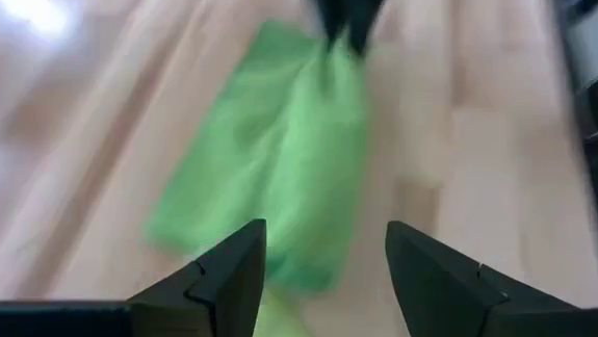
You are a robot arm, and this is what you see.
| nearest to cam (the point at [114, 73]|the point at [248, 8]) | the point at [114, 73] |
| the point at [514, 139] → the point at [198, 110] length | 236 millimeters |
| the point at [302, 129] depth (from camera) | 239 millimeters |
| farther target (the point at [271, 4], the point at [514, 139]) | the point at [271, 4] |
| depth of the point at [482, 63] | 285 millimeters |
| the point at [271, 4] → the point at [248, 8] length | 22 millimeters |
